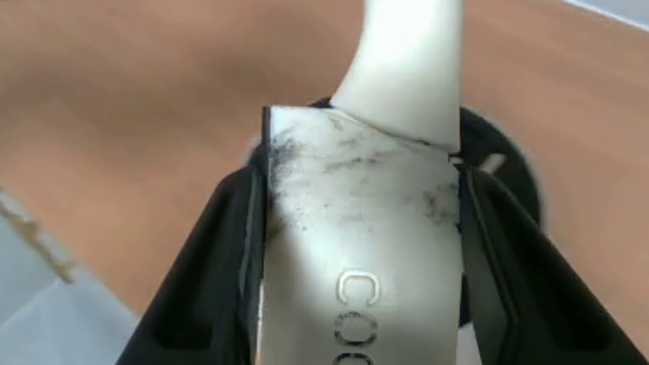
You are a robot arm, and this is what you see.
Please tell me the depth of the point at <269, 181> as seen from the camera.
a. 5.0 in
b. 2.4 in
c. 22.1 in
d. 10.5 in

a

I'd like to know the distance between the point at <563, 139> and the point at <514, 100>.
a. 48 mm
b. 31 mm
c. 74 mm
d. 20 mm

c

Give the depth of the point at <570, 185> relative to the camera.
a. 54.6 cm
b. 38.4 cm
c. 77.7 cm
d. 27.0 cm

a

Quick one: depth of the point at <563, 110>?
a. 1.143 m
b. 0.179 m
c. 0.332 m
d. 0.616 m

d

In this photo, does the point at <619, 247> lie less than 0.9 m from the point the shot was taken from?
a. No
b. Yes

b

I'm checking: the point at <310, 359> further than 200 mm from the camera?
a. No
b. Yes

a

